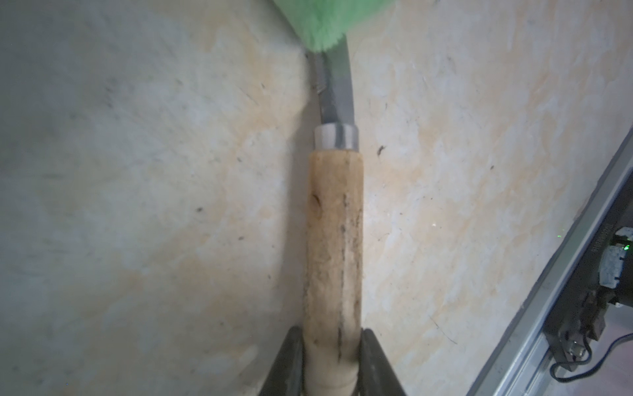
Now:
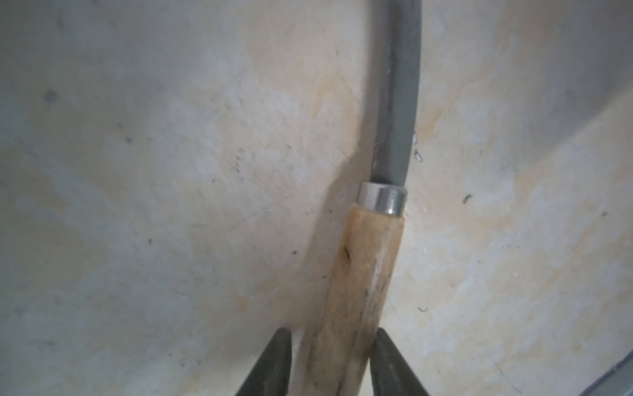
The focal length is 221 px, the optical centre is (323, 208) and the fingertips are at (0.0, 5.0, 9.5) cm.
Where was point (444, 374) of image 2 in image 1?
[385, 336]
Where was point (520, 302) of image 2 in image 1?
[442, 252]
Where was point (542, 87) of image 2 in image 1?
[427, 51]
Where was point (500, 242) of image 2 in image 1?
[416, 194]
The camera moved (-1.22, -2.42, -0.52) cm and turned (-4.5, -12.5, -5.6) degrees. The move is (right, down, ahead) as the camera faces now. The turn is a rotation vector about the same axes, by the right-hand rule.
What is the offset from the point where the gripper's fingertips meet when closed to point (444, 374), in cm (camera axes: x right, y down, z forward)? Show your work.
Same point in image 1: (385, 336)
Lens distortion: small
Corrected for the turn = (385, 336) rotated by (4.5, 12.5, 5.6) degrees = (424, 331)
Disparity in y = 331 - 374 = -43 px
Pixels from centre = 331 - 208 = 123 px
Depth = (focal length · move down - pixels from centre · move ahead) / disparity = (221 · (-2.42) - 123 · (-0.52)) / (-43) = (-534.82 - (-63.96)) / (-43) = -470.86 / (-43) = 11.0 cm
Right of the camera ≈ 6.0 cm
Down from the camera ≈ 7.7 cm
Offset = (right, down, depth) - fingertips = (6.0, 7.7, 11.0) - (0.0, 5.0, 9.5) = (6.0, 2.7, 1.5) cm
Between the fingers? no
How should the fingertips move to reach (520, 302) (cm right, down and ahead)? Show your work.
Same point in image 1: (442, 252)
Lens distortion: small
Corrected for the turn = (442, 252) rotated by (4.5, 12.5, 5.6) degrees = (506, 255)
Disparity in y = 255 - 302 = -47 px
Pixels from centre = 255 - 208 = 47 px
Depth = (focal length · move down - pixels from centre · move ahead) / disparity = (221 · (-2.42) - 47 · (-0.52)) / (-47) = (-534.82 - (-24.44)) / (-47) = -510.38 / (-47) = 10.9 cm
Right of the camera ≈ 9.7 cm
Down from the camera ≈ 4.3 cm
Offset = (right, down, depth) - fingertips = (9.7, 4.3, 10.9) - (0.0, 5.0, 9.5) = (9.7, -0.7, 1.4) cm
Between the fingers? no
